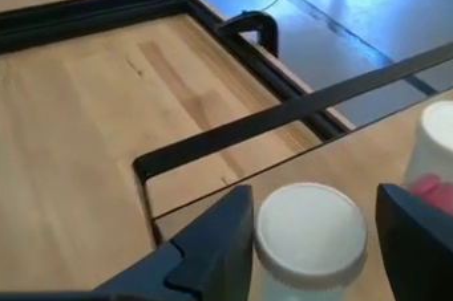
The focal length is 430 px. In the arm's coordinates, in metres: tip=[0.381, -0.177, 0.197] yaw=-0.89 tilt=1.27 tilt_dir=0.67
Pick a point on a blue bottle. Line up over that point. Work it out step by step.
Blue bottle: pixel (308, 264)
Spot straight below the gripper: (323, 201)
Offset right in the picture ≈ -0.004 m
Offset up in the picture ≈ -0.020 m
Picture right, in the arm's axes = (cos(yaw), sin(yaw)) = (cos(-0.89), sin(-0.89)) = (0.629, -0.777)
Picture up, in the arm's axes = (-sin(yaw), cos(yaw)) = (0.777, 0.629)
Move = offset right × picture right + offset up × picture up = -0.004 × (0.629, -0.777) + (-0.020) × (0.777, 0.629) = (-0.018, -0.009) m
Goal = tip + move = (0.381, -0.177) + (-0.018, -0.009) = (0.363, -0.186) m
Distance to move = √((-0.018)² + (-0.009)²) = 0.02012 m
Lined up before moving (within 0.02 m)? 0.02012 ≥ 0.02, so no
